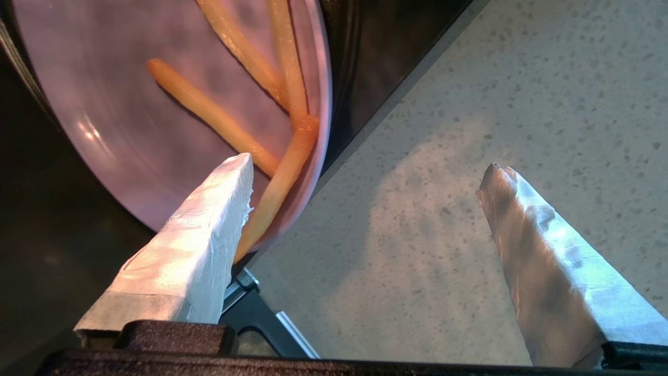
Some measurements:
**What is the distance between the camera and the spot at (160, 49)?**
about 17.8 cm

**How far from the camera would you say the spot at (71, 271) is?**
about 24.2 cm

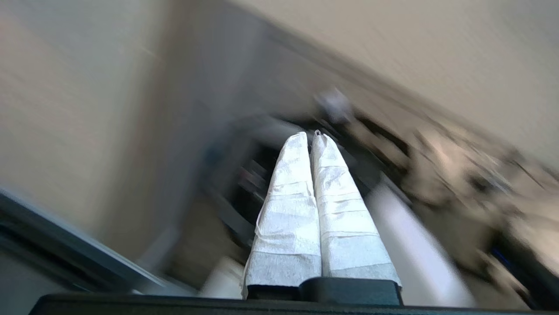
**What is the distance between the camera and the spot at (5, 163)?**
about 37.5 cm

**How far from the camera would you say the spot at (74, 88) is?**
about 33.7 cm

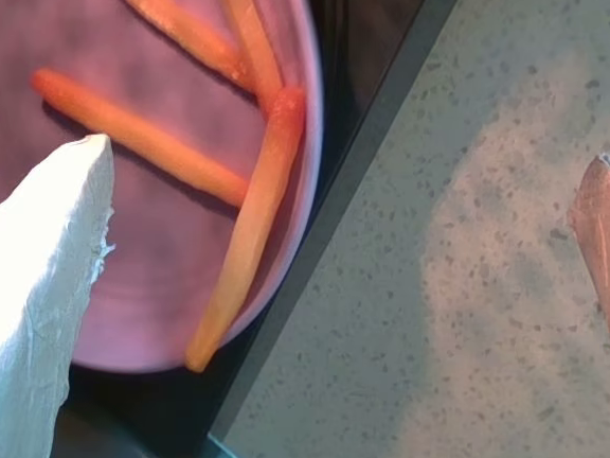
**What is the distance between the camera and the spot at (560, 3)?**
about 22.2 cm

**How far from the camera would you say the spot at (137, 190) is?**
about 23.5 cm

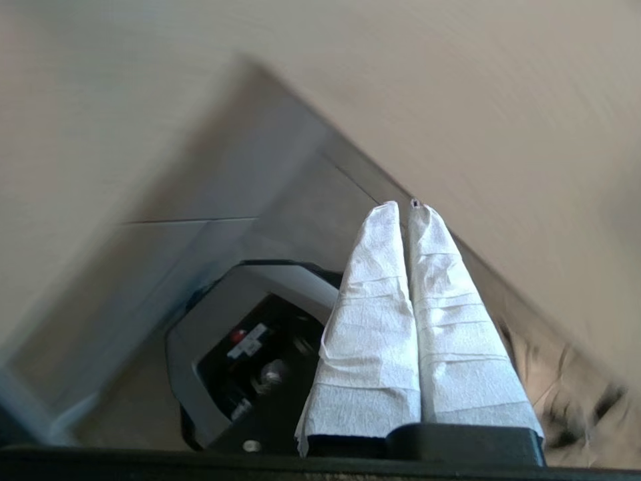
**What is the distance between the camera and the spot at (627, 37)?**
about 34.7 cm

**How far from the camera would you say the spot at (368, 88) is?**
about 37.2 cm

